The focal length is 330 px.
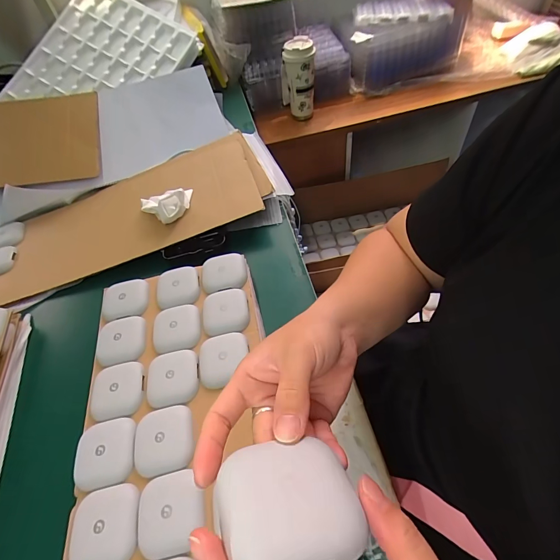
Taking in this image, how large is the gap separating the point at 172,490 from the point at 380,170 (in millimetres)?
1025

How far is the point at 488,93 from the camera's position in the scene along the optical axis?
3.172 ft

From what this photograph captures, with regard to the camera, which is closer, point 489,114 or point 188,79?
point 188,79

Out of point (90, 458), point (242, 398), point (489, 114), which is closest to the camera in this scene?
point (242, 398)

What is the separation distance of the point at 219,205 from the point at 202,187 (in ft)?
0.17

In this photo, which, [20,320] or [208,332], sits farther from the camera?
[20,320]

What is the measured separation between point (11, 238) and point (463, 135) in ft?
4.07

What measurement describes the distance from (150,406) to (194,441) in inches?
2.75

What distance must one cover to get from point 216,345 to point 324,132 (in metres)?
0.76

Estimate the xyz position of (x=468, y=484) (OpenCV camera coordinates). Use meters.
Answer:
(0.212, 0.231, 0.370)

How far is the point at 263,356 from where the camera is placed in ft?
0.74

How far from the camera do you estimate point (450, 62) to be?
1030mm

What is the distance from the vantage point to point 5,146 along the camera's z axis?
0.73m

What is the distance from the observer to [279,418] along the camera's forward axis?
0.19 m

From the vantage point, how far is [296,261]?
0.54m

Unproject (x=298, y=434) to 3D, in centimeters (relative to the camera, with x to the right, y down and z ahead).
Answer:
(1.0, 8.6, 18.3)

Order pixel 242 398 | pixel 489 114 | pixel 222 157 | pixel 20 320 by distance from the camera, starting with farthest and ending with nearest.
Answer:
pixel 489 114 > pixel 222 157 > pixel 20 320 > pixel 242 398

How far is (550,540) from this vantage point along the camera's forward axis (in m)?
0.32

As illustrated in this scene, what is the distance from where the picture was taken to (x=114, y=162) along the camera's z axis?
95.3 centimetres

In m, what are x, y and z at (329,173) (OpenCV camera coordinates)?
(0.155, -0.336, 1.031)

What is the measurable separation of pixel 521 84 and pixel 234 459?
128.1cm

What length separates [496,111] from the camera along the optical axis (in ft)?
3.32

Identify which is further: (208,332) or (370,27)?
(370,27)
